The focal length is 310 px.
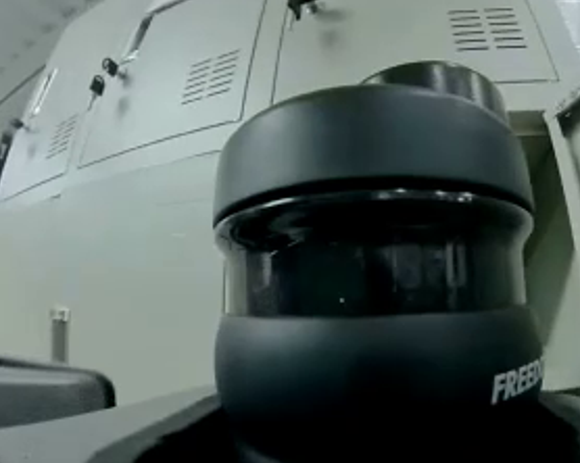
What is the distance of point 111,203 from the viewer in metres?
0.352

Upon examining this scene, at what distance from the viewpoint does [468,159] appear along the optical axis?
68 millimetres

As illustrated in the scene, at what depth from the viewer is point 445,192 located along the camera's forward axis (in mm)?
67

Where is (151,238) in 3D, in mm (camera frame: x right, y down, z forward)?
(-135, 7, 311)

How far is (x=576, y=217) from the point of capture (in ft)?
0.535

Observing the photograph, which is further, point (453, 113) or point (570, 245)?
point (570, 245)

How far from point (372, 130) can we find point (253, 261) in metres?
0.050

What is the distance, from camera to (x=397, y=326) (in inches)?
2.60

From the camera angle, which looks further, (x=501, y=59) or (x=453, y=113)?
(x=501, y=59)

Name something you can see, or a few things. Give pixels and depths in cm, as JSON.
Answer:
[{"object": "black lidded travel mug", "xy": [376, 326], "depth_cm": 6.7}]

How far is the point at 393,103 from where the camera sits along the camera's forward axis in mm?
70

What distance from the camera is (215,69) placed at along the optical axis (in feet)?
1.137

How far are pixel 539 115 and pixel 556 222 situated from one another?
154 millimetres

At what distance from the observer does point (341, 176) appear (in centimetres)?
7.1

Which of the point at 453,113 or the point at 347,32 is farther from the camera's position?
the point at 347,32

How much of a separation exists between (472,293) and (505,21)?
0.312m

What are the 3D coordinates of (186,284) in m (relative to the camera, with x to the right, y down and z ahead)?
(-0.091, 0.045, 0.281)

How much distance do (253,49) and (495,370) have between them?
1.221 feet
